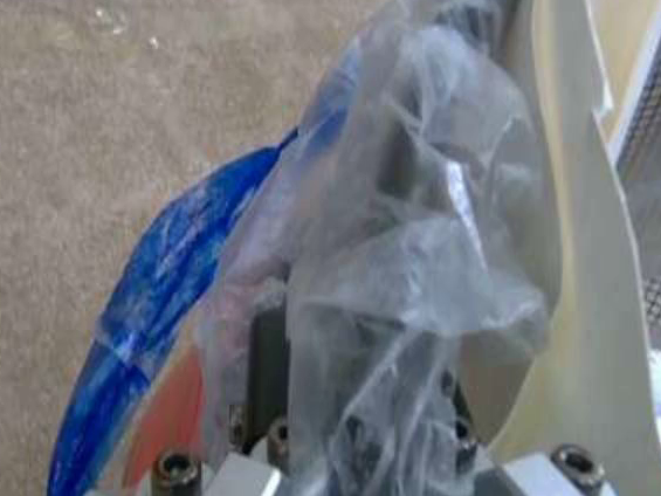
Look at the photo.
- the spot at (29, 317) camera depth (m): 0.400
- depth reading for the spot at (578, 280) (m): 0.122
- depth gap the spot at (41, 460) vs the spot at (605, 6) (m): 0.216
- the spot at (268, 4) camera depth (m): 0.787
- the spot at (85, 282) distance from viewpoint (m): 0.437
- the spot at (56, 397) z distance from camera (m): 0.381
